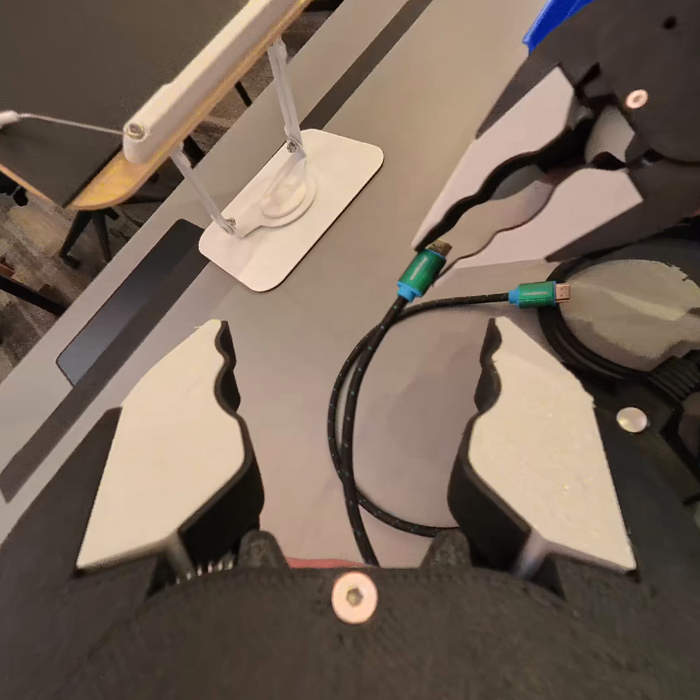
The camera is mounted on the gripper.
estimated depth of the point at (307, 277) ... 39.0 centimetres.
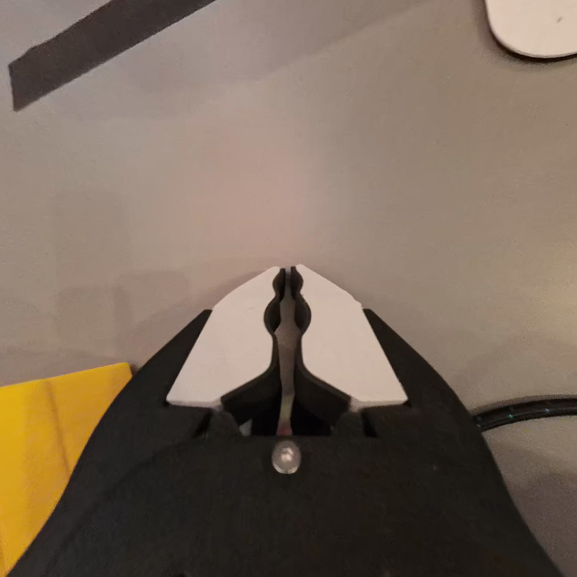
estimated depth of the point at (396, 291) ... 13.1 centimetres.
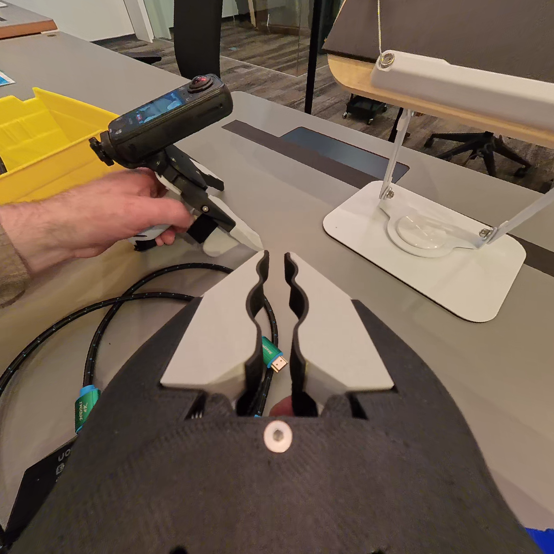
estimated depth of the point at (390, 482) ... 4.3 centimetres.
